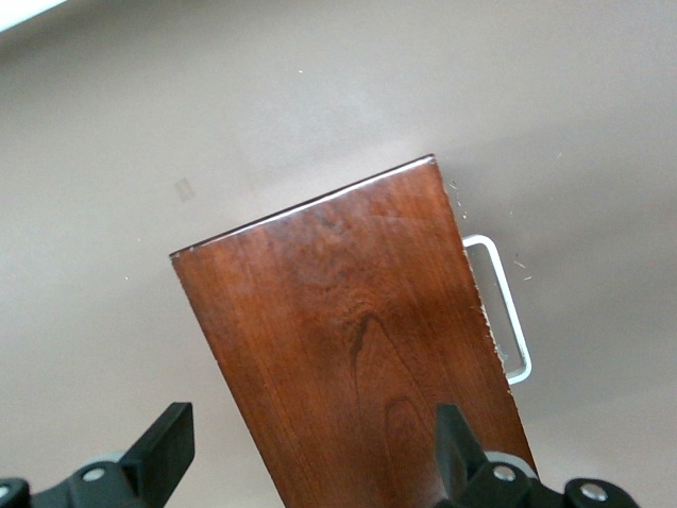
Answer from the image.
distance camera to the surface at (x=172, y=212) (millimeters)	591
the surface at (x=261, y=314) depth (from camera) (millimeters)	385
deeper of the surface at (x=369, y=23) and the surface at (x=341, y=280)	surface at (x=369, y=23)
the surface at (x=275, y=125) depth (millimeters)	554
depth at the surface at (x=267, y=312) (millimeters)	384
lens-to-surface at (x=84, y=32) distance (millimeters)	553
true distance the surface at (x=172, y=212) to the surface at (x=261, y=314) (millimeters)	290
